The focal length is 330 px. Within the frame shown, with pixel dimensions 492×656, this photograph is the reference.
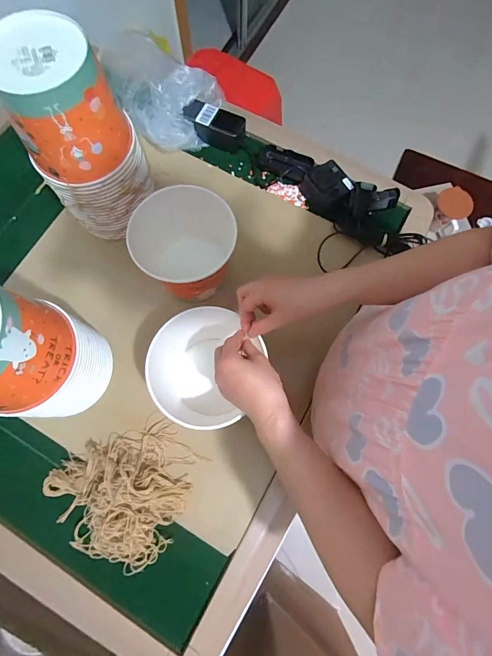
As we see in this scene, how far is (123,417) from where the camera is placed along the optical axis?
22.26 inches

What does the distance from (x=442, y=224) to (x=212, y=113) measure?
708mm

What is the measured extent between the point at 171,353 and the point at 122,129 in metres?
0.34

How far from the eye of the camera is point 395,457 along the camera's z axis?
263mm

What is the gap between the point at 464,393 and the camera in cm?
24.4

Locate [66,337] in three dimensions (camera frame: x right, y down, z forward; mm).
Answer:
(-238, 12, 430)

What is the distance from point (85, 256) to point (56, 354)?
27.7cm

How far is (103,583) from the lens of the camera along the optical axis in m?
0.48

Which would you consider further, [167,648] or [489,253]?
[167,648]

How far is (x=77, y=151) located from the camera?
0.44 meters

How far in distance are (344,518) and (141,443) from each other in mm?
342

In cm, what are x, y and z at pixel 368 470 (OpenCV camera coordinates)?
(10.3, 12.2, 28.7)

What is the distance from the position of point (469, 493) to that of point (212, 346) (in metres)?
0.43

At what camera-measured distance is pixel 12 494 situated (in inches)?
19.69

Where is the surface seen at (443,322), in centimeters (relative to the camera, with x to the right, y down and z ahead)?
(16.7, -0.4, 28.9)

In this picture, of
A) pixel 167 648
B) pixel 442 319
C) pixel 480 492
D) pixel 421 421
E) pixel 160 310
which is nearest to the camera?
pixel 480 492

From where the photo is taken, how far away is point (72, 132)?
41.6 centimetres

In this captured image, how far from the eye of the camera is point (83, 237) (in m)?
0.61

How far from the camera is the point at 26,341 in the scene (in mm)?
354

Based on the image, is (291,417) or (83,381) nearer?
(291,417)

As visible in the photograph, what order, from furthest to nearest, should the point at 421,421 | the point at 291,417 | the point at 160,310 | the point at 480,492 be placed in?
the point at 160,310, the point at 291,417, the point at 421,421, the point at 480,492

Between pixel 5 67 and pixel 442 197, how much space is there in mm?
1015

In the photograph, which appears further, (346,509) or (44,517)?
(44,517)
